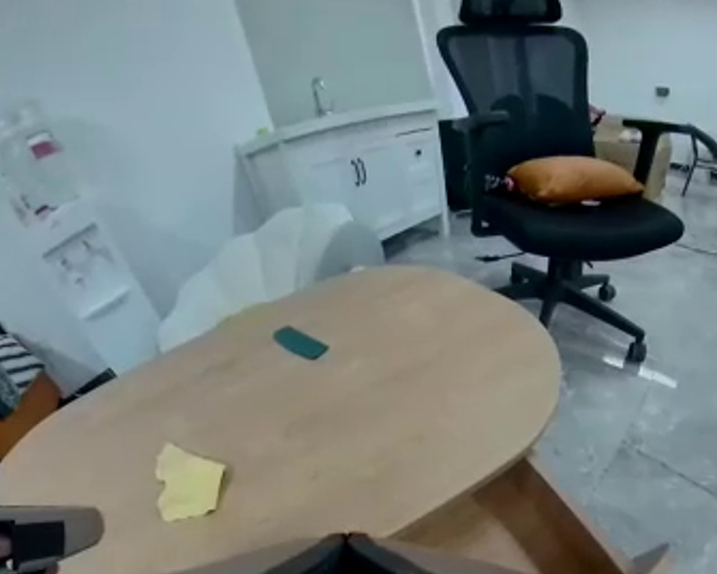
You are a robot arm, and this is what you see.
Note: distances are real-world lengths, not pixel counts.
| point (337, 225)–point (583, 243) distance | 750 mm |
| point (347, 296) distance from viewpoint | 572 mm |
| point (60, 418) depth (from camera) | 442 mm |
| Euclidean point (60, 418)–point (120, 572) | 422 mm |
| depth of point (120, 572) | 185 mm |
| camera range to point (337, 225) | 1148 mm |
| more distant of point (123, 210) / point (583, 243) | point (123, 210) |
